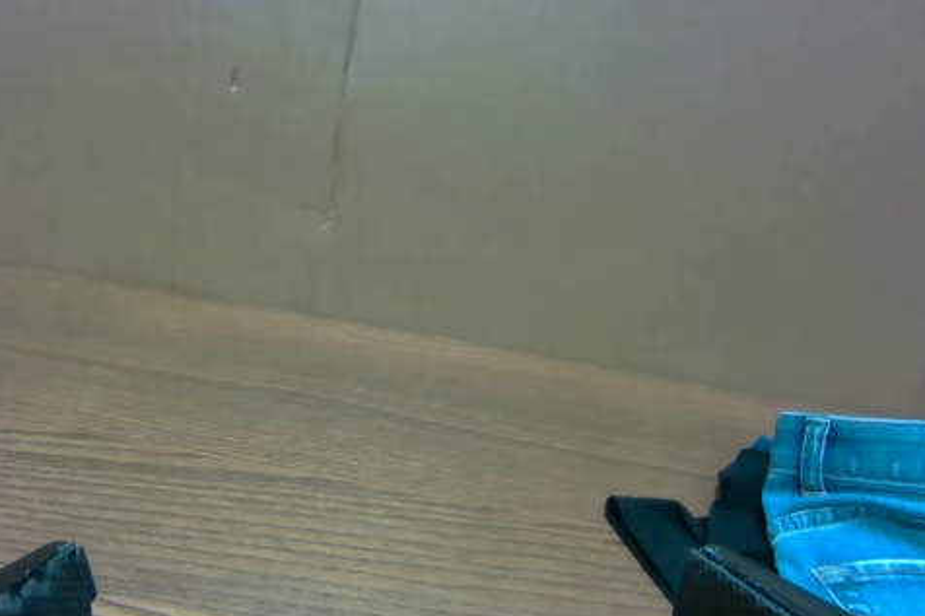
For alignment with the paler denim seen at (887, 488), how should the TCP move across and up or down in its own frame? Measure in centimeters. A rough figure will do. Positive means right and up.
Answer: [+30, -16]
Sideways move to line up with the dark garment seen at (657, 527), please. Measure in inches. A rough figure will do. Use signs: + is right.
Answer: +7
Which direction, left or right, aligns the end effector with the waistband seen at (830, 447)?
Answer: right
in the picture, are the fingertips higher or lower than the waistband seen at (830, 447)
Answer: lower
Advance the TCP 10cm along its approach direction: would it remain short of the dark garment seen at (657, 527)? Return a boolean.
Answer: true
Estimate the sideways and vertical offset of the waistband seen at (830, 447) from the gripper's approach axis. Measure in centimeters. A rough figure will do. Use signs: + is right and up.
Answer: [+27, -14]
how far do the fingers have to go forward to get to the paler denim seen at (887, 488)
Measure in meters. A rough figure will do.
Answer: 0.23
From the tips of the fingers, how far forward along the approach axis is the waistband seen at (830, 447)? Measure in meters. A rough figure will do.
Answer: 0.25
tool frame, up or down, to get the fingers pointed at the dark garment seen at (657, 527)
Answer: down
